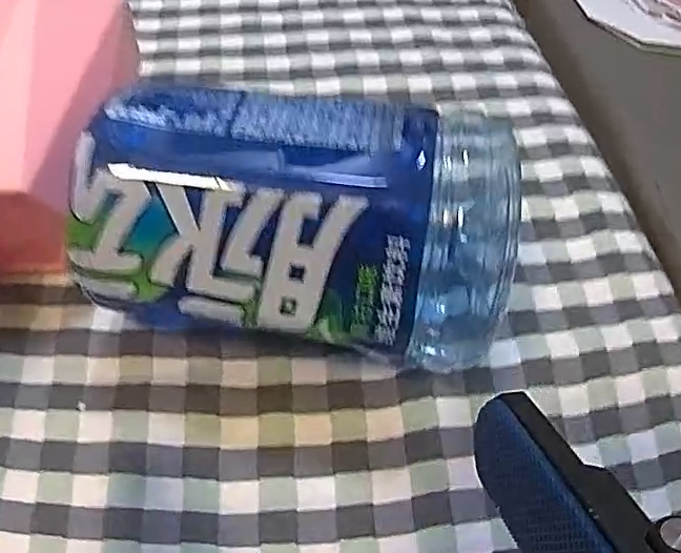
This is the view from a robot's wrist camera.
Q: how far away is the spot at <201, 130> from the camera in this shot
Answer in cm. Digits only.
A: 15.3
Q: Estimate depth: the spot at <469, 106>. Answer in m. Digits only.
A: 0.268
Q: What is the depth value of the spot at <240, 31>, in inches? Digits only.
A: 11.5
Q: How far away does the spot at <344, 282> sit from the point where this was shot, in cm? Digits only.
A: 15.0
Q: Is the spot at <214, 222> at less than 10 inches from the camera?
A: yep
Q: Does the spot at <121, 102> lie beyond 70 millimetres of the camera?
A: yep
